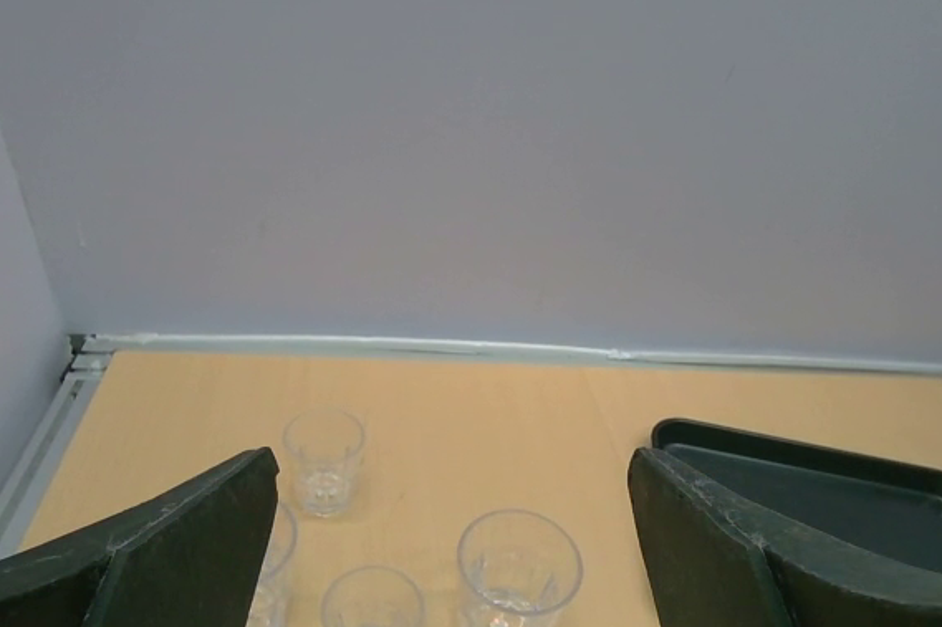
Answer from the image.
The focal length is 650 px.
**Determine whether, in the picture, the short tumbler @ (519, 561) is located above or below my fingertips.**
below

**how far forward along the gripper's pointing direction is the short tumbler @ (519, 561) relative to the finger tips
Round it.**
around 0.12 m

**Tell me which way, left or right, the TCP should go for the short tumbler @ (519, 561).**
right

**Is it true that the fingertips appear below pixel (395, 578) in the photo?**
no

